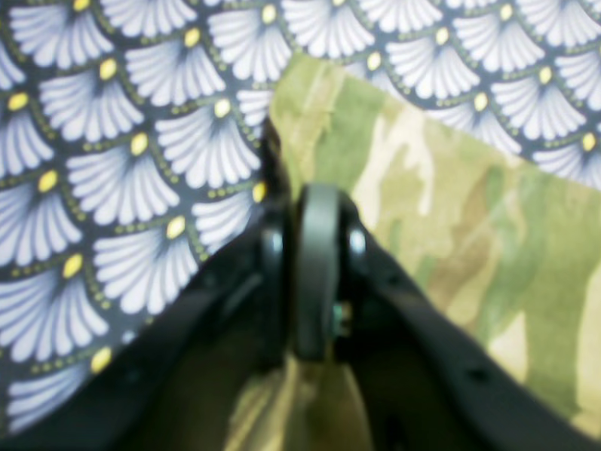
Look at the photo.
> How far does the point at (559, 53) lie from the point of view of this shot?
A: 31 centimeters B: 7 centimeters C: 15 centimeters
C: 15 centimeters
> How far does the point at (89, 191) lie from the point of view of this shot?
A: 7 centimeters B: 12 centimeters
B: 12 centimeters
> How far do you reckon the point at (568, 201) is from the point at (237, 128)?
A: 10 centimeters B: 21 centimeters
A: 10 centimeters
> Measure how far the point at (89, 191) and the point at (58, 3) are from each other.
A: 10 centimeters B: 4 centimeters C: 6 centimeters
C: 6 centimeters
